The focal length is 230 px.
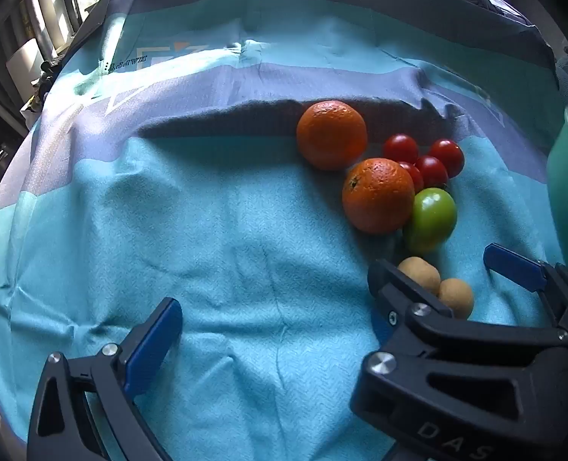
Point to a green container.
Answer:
[566,192]

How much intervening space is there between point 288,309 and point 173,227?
0.078 metres

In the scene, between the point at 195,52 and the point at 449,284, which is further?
the point at 195,52

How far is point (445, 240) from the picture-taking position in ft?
0.356

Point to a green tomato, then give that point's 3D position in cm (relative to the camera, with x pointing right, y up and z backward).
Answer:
(431, 220), at (7.9, 0.6, -10.6)

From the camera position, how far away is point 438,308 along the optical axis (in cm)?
6.1

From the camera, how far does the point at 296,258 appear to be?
12.1 centimetres

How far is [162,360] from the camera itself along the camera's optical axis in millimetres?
81

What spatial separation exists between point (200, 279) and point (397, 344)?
9.7 cm

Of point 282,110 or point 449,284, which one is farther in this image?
point 282,110

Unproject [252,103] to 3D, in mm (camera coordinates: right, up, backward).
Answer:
(-21, 86, -140)

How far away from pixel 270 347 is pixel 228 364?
0.072ft

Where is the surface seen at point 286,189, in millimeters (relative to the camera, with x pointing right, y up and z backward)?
(1, 26, -144)

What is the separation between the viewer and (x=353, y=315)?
0.108 meters

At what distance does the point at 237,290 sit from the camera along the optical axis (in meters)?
0.113

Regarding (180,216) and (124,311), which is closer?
(124,311)

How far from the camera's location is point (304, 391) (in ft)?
0.257

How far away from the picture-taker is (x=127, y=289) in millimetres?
91

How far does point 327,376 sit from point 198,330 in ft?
0.213
